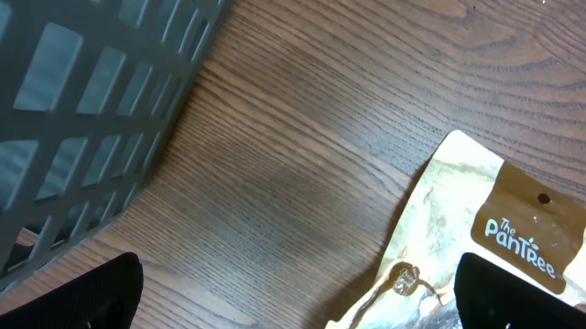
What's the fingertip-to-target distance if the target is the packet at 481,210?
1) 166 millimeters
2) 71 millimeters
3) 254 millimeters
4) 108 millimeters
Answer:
1
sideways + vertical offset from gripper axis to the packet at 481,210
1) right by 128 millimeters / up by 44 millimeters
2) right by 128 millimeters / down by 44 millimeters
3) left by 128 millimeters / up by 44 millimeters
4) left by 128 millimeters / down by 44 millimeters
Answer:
2
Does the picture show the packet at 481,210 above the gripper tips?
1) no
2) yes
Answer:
2
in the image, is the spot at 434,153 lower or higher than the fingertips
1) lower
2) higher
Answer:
2
